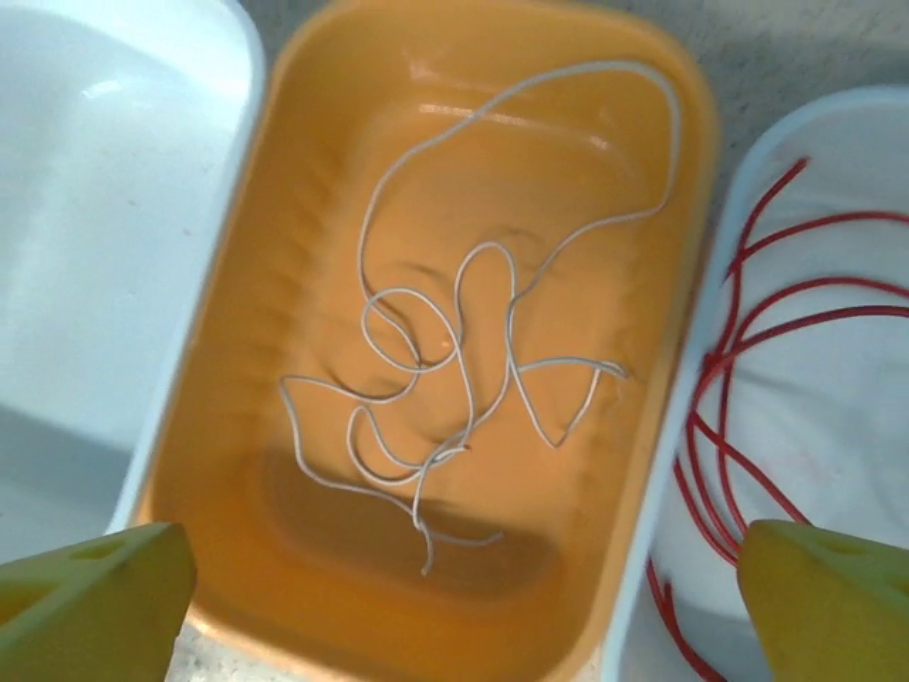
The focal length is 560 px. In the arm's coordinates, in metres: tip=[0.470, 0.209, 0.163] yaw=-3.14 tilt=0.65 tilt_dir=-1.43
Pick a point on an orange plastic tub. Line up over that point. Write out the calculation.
Orange plastic tub: pixel (235, 370)
Spot straight below the gripper: (500, 492)
Gap right in the picture ≈ -0.103 m
Gap up in the picture ≈ 0.050 m
Picture right, in the arm's axes = (cos(yaw), sin(yaw)) = (cos(-3.14), sin(-3.14)) = (-1.000, -0.002)
Picture up, in the arm's axes = (-sin(yaw), cos(yaw)) = (0.002, -1.000)
Move = gap right · picture right + gap up · picture up = -0.103 · (-1.000, -0.002) + 0.050 · (0.002, -1.000) = (0.103, -0.050) m
Target = tip + move = (0.470, 0.209) + (0.103, -0.050) = (0.573, 0.159) m
Length of the move = √(0.103² + (-0.050)²) = 0.114 m
Lined up to begin with (within 0.02 m)? 0.114 ≥ 0.02, so no
